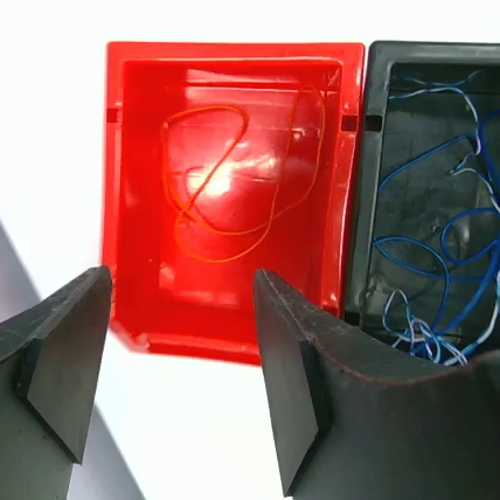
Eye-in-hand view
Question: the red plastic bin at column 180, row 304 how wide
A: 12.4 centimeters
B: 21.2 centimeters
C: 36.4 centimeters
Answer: A

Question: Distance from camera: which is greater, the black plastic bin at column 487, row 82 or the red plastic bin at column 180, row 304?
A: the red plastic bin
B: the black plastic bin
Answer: A

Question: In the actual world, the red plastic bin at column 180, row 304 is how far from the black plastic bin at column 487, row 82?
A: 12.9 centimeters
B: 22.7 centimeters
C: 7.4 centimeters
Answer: B

